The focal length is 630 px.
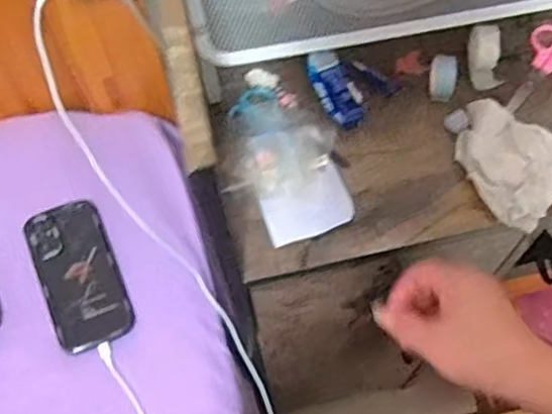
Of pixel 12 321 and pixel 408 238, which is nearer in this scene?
pixel 408 238

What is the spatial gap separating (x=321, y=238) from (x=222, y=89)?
17.0cm

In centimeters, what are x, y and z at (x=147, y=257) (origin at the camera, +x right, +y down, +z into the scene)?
(-14.5, 5.8, 72.7)

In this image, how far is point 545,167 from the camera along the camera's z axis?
51.1 cm

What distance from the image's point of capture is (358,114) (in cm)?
54.1

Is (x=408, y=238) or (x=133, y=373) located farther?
(x=133, y=373)

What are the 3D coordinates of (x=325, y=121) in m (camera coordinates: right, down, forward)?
(0.043, -0.074, 0.550)

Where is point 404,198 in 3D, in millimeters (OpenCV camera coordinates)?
(108, -7, 527)

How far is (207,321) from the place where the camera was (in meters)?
0.71

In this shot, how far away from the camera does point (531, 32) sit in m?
0.60

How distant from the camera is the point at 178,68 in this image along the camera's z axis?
1.167ft

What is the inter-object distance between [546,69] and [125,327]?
1.667 ft

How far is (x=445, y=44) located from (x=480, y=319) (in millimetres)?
291

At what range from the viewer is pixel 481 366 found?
394 millimetres

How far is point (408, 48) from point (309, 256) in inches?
8.78

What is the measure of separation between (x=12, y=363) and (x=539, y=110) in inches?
23.18

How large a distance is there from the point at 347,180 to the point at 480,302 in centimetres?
17.1

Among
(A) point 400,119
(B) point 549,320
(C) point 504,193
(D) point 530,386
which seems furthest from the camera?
(B) point 549,320

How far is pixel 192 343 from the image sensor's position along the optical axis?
702 millimetres

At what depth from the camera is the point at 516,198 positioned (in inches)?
19.76

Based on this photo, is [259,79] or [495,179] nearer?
[495,179]

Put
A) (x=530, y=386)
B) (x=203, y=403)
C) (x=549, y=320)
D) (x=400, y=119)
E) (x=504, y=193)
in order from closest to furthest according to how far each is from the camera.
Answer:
(x=530, y=386)
(x=504, y=193)
(x=400, y=119)
(x=203, y=403)
(x=549, y=320)

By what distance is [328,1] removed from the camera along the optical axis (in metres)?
0.63
